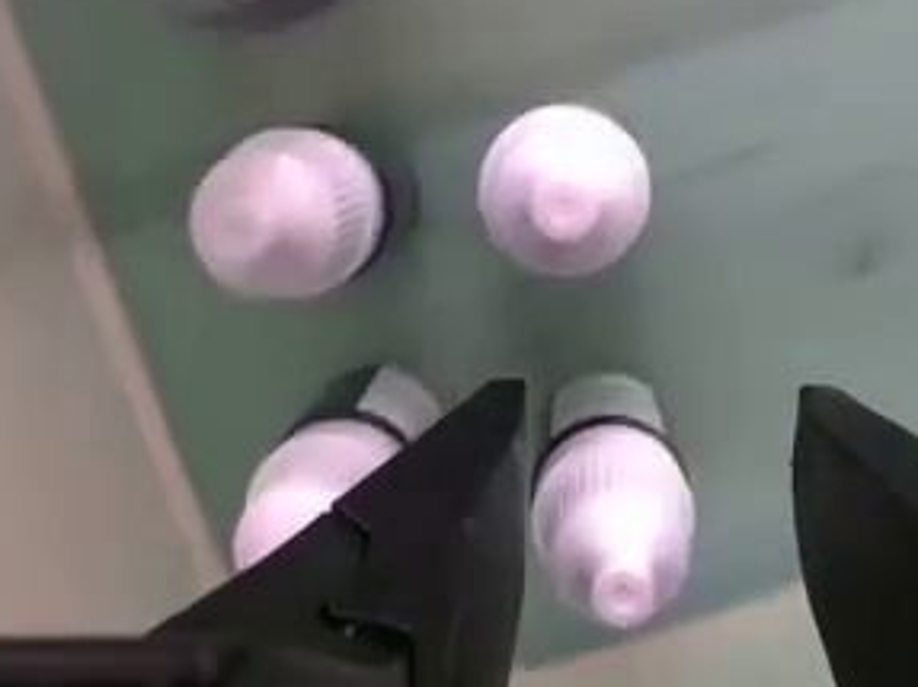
Set the gripper width for the small white-capped bottle @ (564, 190): how wide is it? Tell me briefly.
In reality, the small white-capped bottle @ (564, 190) is 0.7 inches wide.
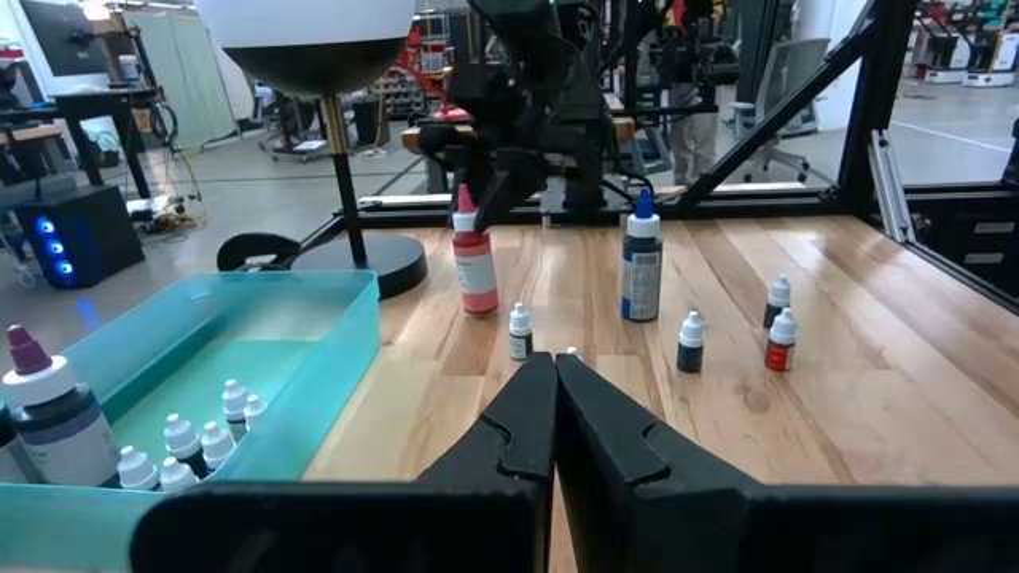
Set the gripper width for the blue-capped bottle @ (642, 244): how wide is it? Tell me briefly.
In reality, the blue-capped bottle @ (642, 244) is 1.3 inches wide.
